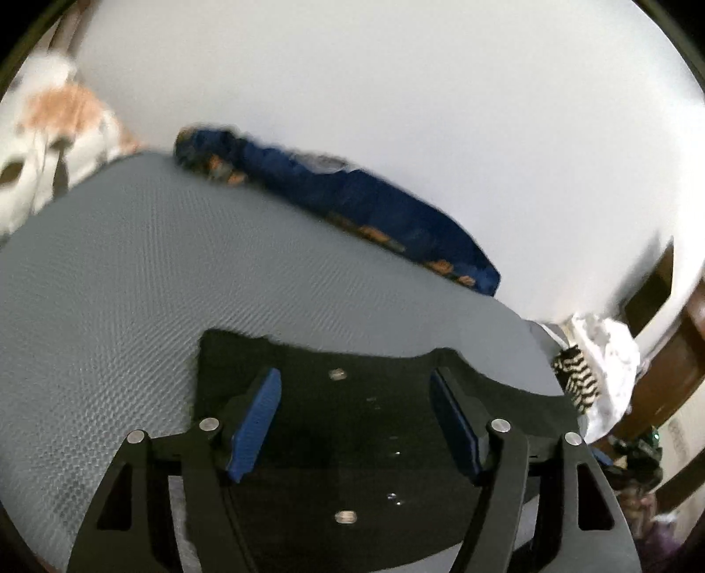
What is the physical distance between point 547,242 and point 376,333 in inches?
28.24

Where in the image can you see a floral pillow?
[53, 132]

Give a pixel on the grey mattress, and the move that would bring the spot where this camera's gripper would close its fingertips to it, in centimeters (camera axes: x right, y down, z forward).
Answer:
(132,282), offset (-19.6, -4.8, 5.4)

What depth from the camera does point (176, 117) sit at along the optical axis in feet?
1.227

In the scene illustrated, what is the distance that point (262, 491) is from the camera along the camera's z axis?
0.400 feet

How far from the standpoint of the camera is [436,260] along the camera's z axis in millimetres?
563

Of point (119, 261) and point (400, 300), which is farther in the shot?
point (400, 300)

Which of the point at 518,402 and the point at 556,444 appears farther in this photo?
the point at 518,402

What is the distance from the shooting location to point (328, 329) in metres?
0.284

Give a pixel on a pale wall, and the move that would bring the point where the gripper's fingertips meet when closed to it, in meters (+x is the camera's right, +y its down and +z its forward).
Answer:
(397,110), offset (0.088, -0.402, 0.308)

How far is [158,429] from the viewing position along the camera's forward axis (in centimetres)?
12.5

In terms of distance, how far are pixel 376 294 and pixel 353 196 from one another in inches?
7.31

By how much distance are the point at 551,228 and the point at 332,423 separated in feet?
2.739

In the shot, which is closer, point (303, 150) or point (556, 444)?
point (556, 444)

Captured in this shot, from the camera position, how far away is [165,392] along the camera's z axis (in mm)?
145

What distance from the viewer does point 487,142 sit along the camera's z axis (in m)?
0.486

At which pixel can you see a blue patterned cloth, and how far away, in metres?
(375, 212), 0.476 metres

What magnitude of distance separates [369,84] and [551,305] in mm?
1011

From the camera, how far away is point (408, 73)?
0.385m

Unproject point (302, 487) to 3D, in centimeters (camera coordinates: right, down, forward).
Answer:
(-3.1, 11.6, 13.5)

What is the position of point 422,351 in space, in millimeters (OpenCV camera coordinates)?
(92, 71, 347)

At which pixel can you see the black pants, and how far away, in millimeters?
(353, 423), 193 millimeters
